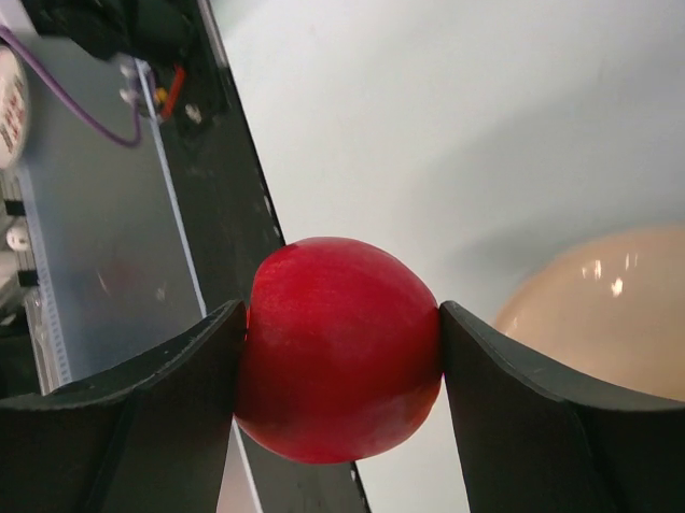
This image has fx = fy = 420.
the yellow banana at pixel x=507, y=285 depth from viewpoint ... yellow banana not found
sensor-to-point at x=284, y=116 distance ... 14.4 inches
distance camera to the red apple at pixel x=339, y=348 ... 4.5 inches
